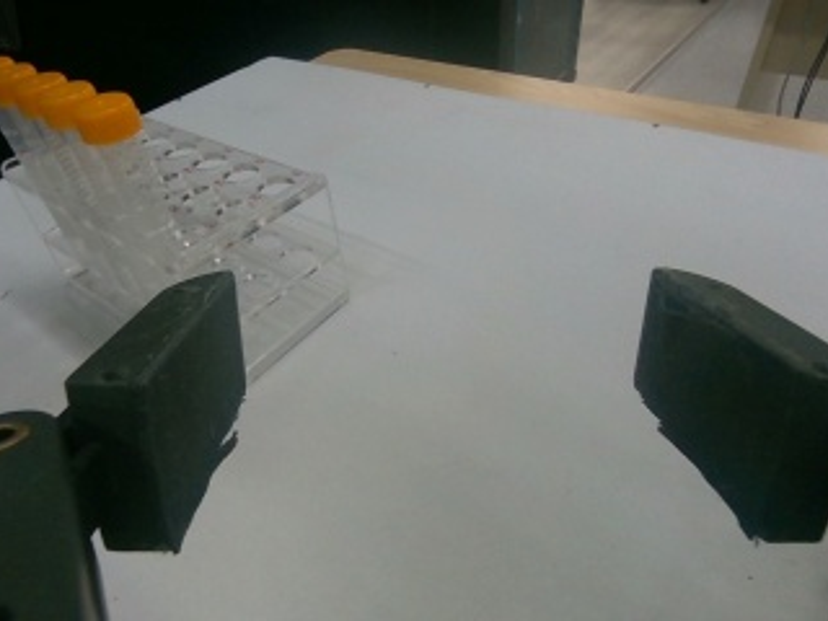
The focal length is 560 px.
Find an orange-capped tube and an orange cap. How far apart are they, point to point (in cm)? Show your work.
Orange-capped tube: at (29, 89), depth ≈ 22.0 cm
Orange cap: at (104, 117), depth ≈ 19.3 cm
Difference in the image plane ≈ 4.9 cm
Depth difference = 22.0 - 19.3 = 2.7 cm
Distance = √(difference in the image plane² + depth difference²) = √(4.9² + 2.7²) = 5.6 cm
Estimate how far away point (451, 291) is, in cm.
29.3
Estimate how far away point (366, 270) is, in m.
0.312
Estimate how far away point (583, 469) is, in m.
0.211
